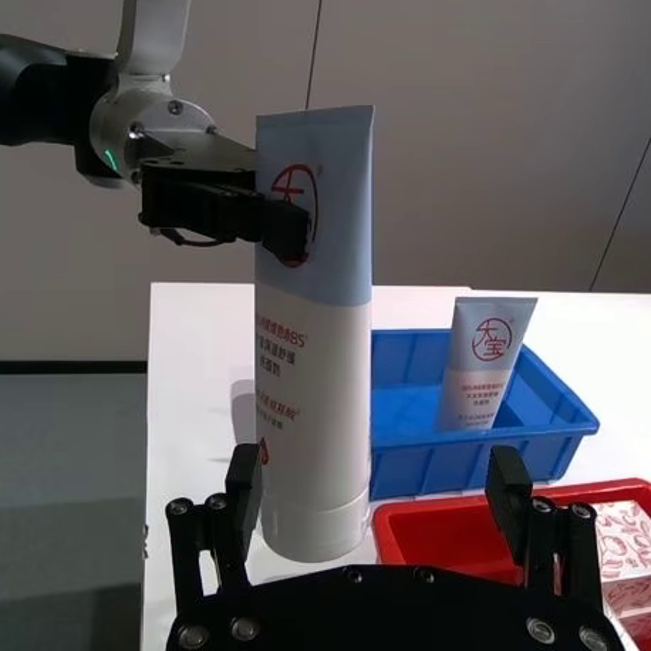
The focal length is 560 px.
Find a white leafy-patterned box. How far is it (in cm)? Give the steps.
Pixel: (643, 569)
Edges: (638, 506), (649, 605)
Size in the image = √((649 - 638)² + (605 - 506)²) = 100 px
True size ≈ 6.6 cm
Depth = focal length × true size / size in the image = 560 × 6.6 / 100 = 37.0 cm
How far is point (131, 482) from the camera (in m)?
1.25
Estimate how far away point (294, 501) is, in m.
0.24
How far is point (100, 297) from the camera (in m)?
1.49
